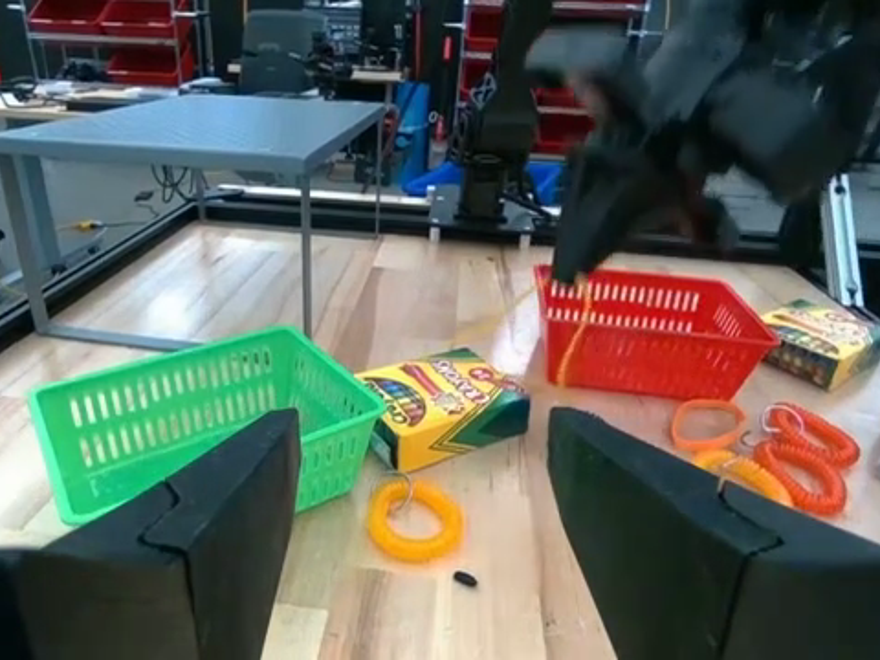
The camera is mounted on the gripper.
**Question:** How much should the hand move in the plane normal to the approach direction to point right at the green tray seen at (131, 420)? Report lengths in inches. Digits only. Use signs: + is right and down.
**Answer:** [-5.8, +4.1]

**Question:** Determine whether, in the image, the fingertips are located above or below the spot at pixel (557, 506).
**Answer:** above

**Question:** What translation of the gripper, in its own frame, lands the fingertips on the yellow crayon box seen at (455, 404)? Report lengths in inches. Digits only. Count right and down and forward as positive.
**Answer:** [+1.5, +4.2, +8.9]

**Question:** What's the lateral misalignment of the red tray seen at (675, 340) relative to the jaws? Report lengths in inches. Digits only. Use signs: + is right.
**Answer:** +7.5

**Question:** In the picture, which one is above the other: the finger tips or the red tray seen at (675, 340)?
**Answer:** the red tray seen at (675, 340)

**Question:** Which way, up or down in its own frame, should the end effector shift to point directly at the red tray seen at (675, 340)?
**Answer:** down

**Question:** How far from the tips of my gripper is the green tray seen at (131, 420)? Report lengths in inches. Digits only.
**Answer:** 10.6

